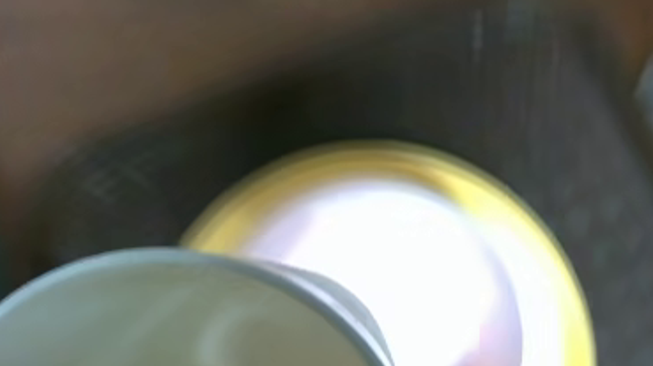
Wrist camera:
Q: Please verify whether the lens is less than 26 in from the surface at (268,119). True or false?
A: True
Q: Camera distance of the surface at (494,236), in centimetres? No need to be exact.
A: 25 cm
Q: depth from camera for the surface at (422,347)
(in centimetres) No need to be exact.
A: 24 cm
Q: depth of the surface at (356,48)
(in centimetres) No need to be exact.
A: 30 cm
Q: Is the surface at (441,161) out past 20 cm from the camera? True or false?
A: True
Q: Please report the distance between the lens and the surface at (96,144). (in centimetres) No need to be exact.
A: 29 cm
